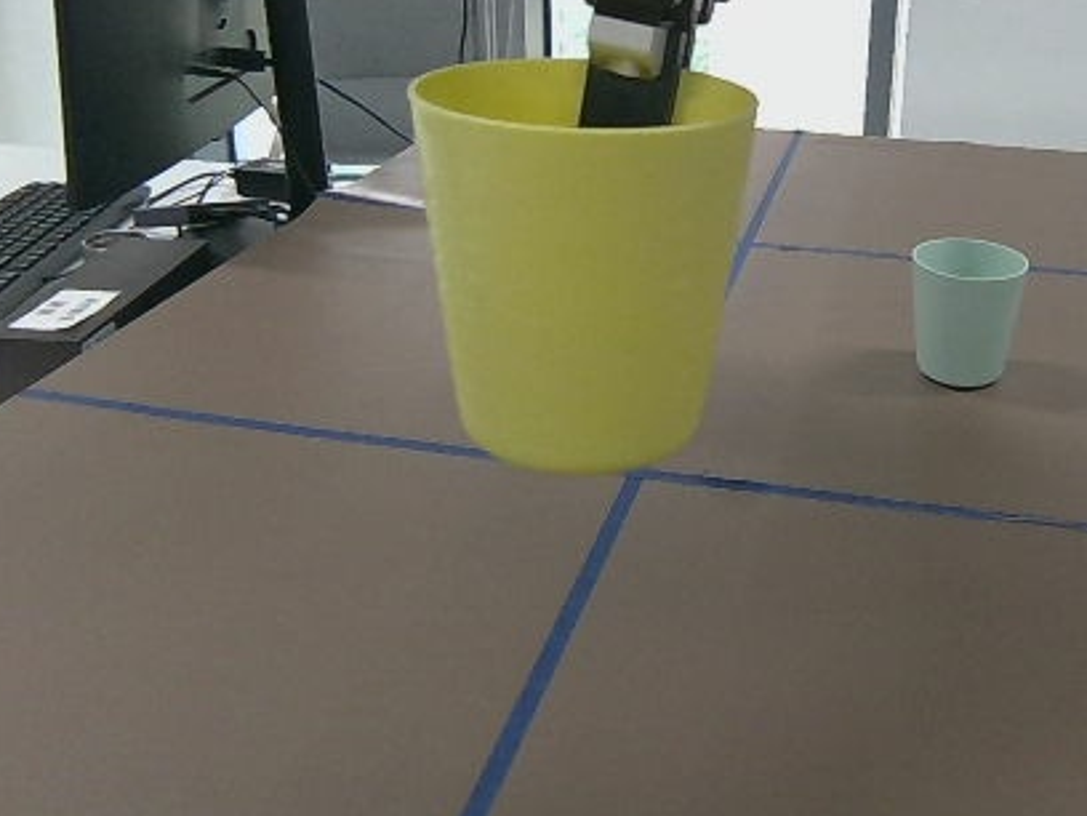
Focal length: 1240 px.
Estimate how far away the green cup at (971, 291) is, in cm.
87.6
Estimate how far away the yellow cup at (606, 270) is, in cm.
27.7
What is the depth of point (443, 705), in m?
0.53
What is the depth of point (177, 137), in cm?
115.0
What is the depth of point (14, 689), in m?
0.52
